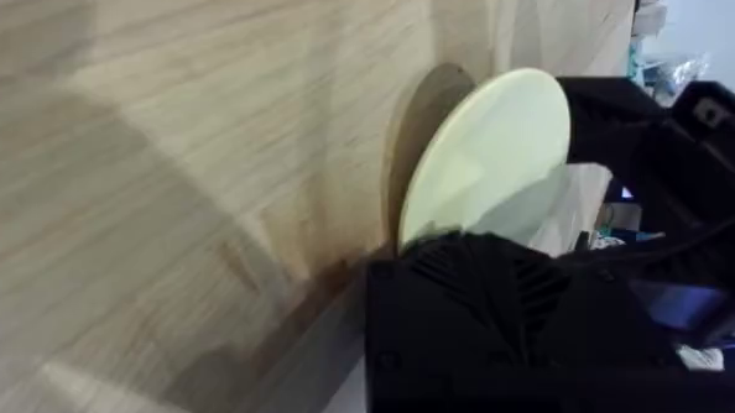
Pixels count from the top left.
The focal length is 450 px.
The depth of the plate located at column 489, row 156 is 7.6 in.
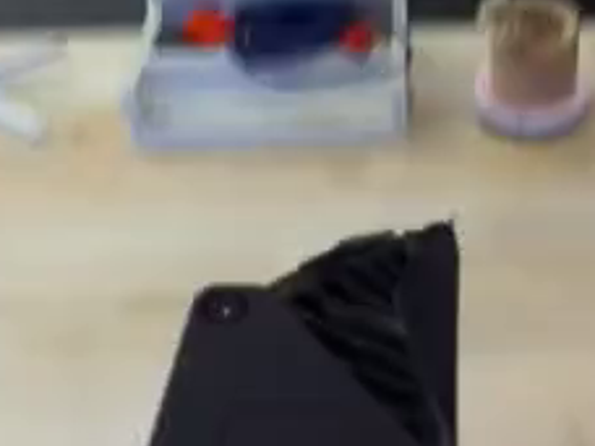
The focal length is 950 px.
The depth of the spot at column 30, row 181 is 25.5 in.
